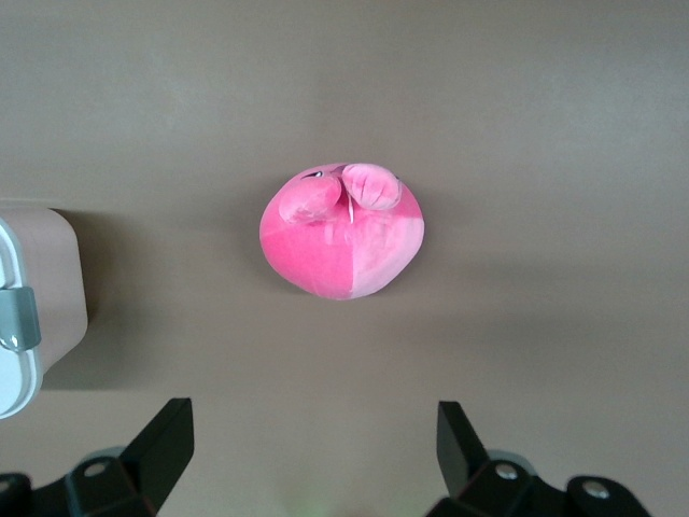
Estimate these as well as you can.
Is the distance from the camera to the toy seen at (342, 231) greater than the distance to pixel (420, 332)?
no
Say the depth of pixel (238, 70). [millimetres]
roughly 501 mm
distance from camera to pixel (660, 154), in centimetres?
roughly 52.7 cm
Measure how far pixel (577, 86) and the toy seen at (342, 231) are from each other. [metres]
roughly 0.360 m
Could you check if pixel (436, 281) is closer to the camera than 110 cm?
yes
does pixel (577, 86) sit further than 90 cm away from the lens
no
